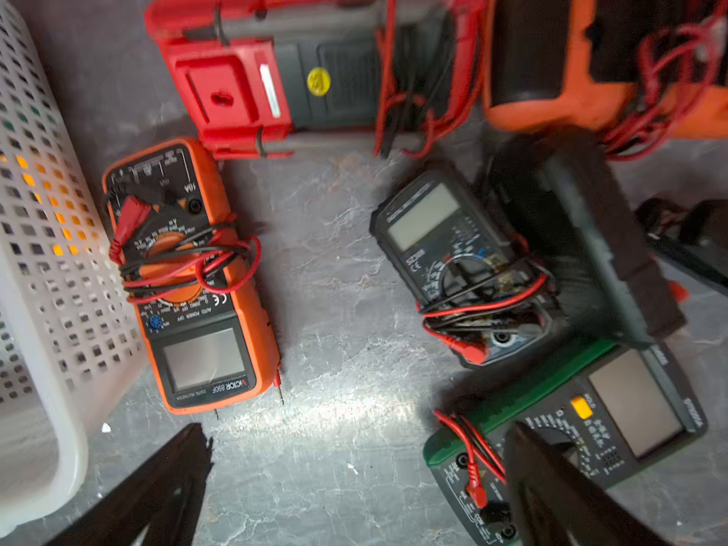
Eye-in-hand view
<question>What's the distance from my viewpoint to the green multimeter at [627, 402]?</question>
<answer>20.6 cm.</answer>
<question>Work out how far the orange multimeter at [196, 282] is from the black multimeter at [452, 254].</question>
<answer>I get 16.2 cm.</answer>
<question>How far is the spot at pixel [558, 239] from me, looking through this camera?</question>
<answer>17.8 cm, roughly.</answer>
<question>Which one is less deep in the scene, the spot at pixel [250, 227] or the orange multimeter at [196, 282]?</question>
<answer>That would be the orange multimeter at [196, 282].</answer>
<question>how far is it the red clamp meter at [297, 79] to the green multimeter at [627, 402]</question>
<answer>Just about 27.3 cm.</answer>
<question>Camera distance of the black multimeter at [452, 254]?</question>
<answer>Its depth is about 18.7 cm.</answer>
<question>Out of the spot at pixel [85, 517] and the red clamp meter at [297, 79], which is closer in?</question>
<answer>The spot at pixel [85, 517] is nearer.</answer>
